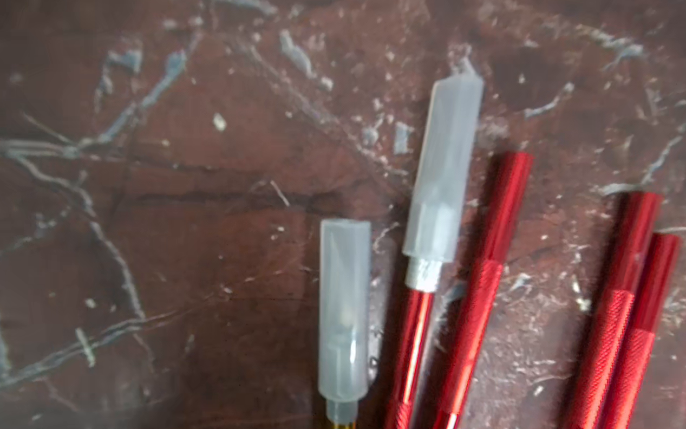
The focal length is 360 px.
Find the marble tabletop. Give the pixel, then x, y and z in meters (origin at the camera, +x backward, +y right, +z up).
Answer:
(27, 206), at (-0.075, -0.069, 0.002)

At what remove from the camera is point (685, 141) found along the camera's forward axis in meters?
0.117

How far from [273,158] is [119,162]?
0.112ft

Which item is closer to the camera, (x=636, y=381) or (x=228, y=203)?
(x=228, y=203)

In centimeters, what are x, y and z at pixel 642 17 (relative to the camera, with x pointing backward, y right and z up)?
(-11.0, 8.1, 5.0)

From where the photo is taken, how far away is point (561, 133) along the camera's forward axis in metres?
0.107

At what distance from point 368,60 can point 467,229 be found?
4.9cm

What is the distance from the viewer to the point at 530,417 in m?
0.113

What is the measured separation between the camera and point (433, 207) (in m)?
0.088

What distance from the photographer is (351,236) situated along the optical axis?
3.36 inches

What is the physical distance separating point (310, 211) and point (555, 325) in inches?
3.24

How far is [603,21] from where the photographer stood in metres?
0.107

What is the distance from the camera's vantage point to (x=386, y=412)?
100 millimetres

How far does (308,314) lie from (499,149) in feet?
0.216

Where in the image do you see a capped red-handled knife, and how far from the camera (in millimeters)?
(413,348), 93 millimeters

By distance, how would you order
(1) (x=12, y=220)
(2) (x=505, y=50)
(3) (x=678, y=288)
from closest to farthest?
1. (1) (x=12, y=220)
2. (2) (x=505, y=50)
3. (3) (x=678, y=288)

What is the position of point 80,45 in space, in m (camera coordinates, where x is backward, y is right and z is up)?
(-0.076, -0.055, 0.033)

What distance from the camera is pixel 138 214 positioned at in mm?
81

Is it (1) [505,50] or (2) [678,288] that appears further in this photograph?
(2) [678,288]
